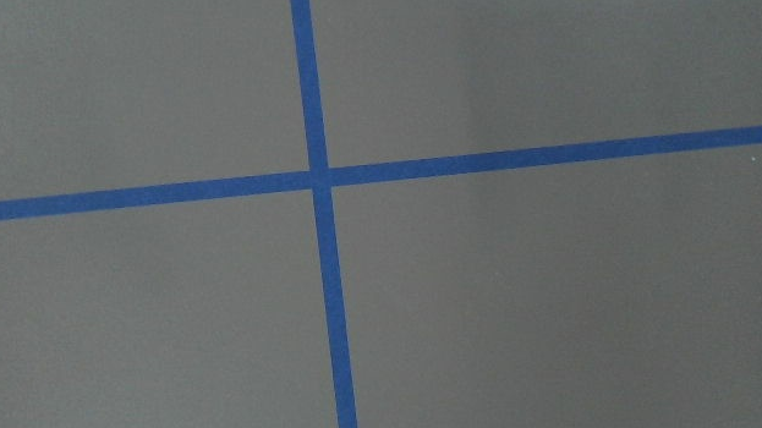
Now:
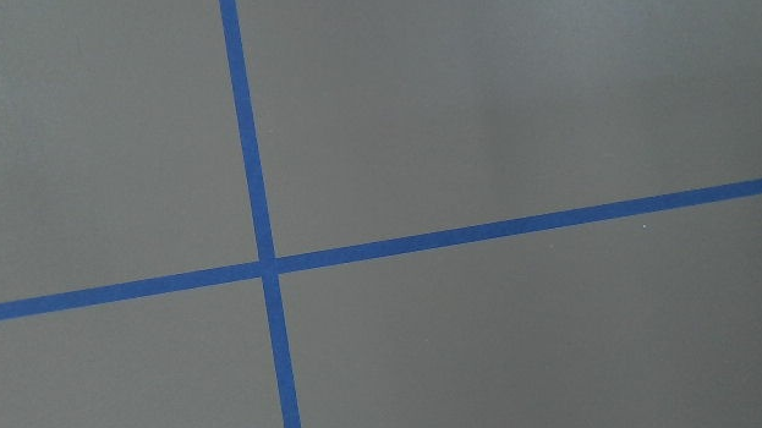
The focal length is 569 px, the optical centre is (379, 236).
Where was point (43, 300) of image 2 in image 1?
[61, 199]
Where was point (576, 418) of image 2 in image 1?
[657, 370]
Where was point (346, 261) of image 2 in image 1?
[410, 176]
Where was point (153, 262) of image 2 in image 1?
[189, 164]
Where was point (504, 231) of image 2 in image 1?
[593, 154]
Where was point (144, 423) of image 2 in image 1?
[173, 346]
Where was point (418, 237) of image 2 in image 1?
[494, 155]
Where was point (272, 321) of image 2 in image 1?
[322, 239]
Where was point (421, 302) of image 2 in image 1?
[492, 229]
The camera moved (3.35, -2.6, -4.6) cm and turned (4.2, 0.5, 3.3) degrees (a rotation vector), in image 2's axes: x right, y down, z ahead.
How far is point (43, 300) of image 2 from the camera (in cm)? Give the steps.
Match in image 1: (61, 199)
Lens distortion: small
With the camera's turn undone = (61, 199) rotated by (-4.2, -0.5, -3.3) degrees = (54, 259)
Shift in y = 259 − 300 = -41 px
Pixels from centre = 259 − 236 = 23 px
Depth = (focal length × move down − pixels from centre × move ahead) / shift = (569 × (-2.6) − 23 × (-4.6)) / (-41) = (-1479.4 − (-105.8)) / (-41) = -1373.6 / (-41) = 33.5 cm
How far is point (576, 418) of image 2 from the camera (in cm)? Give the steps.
Match in image 1: (657, 370)
Lens distortion: small
With the camera's turn undone = (657, 370) rotated by (-4.2, -0.5, -3.3) degrees = (665, 398)
Shift in x = 665 − 576 = 89 px
Pixels from centre = 665 − 379 = 286 px
Depth = (focal length × move right − pixels from centre × move ahead) / shift = (569 × 3.35 − 286 × (-4.6)) / 89 = (1906.15 − (-1315.6)) / 89 = 3221.75 / 89 = 36.2 cm
